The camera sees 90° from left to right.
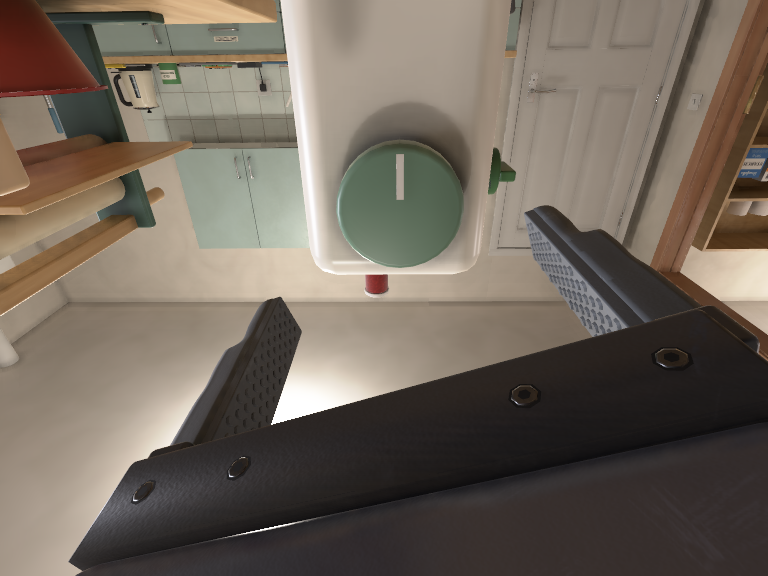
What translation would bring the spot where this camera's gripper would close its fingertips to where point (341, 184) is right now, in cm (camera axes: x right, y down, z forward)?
(-3.2, -5.5, 6.4)

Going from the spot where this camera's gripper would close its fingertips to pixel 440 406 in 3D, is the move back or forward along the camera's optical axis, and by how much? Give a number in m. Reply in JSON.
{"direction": "back", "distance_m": 0.093}

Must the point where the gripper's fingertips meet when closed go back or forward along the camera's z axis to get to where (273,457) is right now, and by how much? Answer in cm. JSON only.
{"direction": "back", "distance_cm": 8.9}

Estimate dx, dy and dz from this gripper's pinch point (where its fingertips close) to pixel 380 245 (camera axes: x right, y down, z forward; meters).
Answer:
(-0.010, -0.022, 0.081)

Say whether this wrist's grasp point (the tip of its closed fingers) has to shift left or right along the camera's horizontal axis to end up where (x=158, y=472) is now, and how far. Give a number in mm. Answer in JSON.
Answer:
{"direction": "left", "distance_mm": 52}

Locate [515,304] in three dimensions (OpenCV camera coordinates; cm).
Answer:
(101.8, 12.8, 298.5)

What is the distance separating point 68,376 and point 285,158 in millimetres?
1871

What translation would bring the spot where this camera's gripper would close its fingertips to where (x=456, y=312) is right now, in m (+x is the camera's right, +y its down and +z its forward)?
(0.538, 0.189, 2.743)

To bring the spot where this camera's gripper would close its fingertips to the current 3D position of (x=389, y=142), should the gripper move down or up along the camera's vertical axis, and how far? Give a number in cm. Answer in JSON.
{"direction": "up", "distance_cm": 7.7}

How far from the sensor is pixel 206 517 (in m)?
0.06

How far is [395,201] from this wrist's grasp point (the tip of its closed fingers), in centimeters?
8.1

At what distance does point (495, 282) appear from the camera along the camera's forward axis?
9.657ft

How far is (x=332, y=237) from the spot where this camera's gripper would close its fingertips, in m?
0.11

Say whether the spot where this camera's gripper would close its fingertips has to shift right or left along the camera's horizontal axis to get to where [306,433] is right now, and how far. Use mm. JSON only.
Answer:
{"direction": "left", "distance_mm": 21}

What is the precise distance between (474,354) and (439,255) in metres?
2.32

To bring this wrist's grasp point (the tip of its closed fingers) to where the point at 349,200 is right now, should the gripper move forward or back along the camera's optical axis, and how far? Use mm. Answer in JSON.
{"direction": "forward", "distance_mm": 67}

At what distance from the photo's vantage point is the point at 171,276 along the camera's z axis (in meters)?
2.96

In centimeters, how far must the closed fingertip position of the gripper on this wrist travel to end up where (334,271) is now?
12.8

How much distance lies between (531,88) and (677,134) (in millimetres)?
919

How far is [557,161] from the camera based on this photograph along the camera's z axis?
2.39 m
